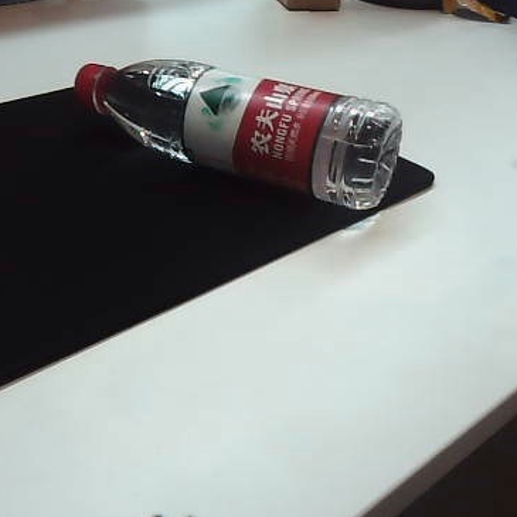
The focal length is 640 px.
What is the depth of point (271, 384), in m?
0.281
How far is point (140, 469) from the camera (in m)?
0.243
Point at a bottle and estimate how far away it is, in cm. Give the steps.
Pixel: (323, 143)
Edge pixels: (225, 169), (245, 76)
Apparent span = sqrt((245 - 225)^2 + (169 - 76)^2) = 95 px
Actual span: about 5.8 cm
Depth = focal length * actual span / apparent span = 640 * 5.8 / 95 = 39.1 cm
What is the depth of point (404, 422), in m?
0.267
